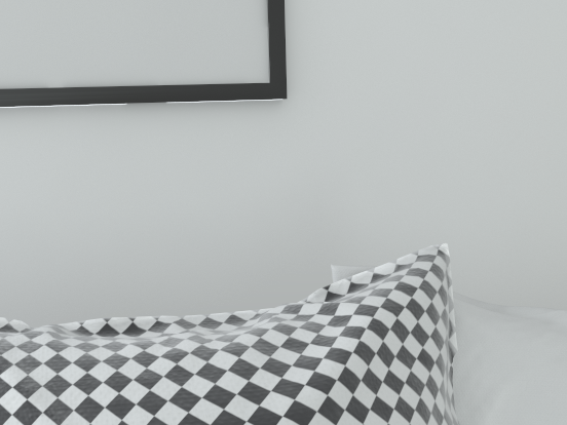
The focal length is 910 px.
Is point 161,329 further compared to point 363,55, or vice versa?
point 363,55

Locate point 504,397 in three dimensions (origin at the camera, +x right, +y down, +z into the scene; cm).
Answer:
(17, 15, 74)

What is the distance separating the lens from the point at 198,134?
42.3 inches

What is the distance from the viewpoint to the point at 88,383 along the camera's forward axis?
2.04 ft

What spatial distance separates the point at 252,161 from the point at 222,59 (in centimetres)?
13

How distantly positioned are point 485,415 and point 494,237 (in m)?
0.52

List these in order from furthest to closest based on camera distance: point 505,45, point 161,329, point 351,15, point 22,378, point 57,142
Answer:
point 505,45 → point 351,15 → point 57,142 → point 161,329 → point 22,378

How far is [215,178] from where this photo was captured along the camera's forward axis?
42.8 inches

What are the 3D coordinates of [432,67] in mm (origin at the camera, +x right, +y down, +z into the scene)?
(188, -184, 1170)

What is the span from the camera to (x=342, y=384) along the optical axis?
2.12ft

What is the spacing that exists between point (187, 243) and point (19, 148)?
0.75 ft

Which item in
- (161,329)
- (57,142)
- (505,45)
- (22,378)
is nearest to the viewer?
(22,378)

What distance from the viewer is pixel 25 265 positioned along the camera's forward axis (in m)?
1.02

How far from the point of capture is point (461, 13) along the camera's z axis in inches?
46.3

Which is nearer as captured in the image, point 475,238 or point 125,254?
point 125,254

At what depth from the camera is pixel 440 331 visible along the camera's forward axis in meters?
0.73

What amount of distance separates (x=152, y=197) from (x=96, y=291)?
127 mm

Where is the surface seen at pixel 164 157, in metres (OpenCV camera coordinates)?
(-0.14, -0.06, 1.06)

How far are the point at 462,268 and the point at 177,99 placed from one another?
0.44m

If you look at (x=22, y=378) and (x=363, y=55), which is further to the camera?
(x=363, y=55)

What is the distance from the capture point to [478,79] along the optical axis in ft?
3.91

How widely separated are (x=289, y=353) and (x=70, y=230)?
1.47ft

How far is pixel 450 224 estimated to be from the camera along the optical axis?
1.20 metres
